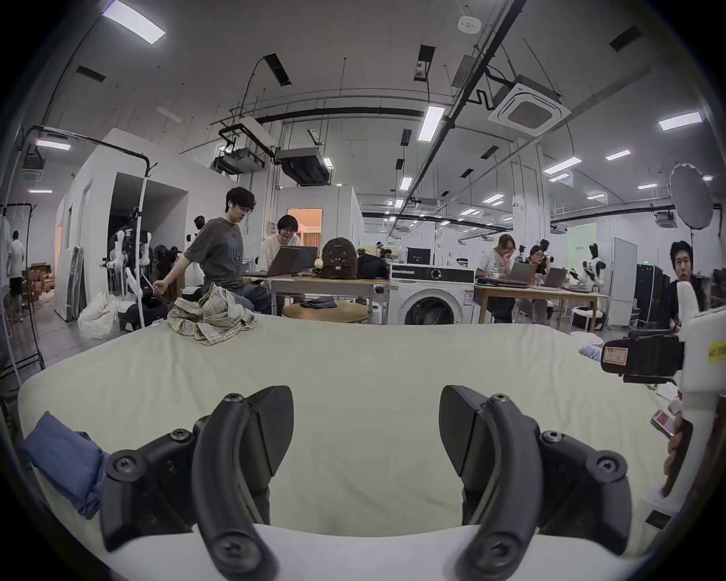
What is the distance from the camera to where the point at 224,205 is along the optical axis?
178.02 inches

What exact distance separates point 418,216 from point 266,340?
314.77 inches

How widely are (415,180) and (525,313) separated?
619.1 cm

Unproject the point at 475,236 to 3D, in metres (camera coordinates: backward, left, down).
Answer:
(-7.358, -4.281, -2.091)

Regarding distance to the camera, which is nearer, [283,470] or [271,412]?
[271,412]

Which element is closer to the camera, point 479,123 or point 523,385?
point 523,385

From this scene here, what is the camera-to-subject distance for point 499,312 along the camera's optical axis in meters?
1.996

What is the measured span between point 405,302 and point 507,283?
2.595 ft

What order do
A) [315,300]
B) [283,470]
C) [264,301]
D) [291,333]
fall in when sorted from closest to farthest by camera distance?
1. [283,470]
2. [291,333]
3. [264,301]
4. [315,300]

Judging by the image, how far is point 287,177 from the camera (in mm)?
5945

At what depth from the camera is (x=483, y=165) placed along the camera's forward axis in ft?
20.516

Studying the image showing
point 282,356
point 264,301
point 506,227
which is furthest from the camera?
point 506,227

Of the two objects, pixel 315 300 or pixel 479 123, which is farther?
pixel 479 123

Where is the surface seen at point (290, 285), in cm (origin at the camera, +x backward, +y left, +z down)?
(-147.4, 51.9, -3.9)

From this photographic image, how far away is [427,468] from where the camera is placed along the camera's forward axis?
23.2cm

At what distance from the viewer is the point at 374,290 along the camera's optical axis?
1.448 m

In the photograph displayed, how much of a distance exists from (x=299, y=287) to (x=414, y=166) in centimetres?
717.7

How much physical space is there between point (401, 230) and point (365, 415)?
25.876 ft

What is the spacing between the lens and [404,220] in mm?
7672

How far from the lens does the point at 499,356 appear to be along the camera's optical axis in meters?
0.602

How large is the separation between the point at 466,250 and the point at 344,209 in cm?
470.0

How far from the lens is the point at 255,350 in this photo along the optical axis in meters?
0.585

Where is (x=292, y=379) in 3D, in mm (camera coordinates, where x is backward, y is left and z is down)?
(-462, 167, 207)
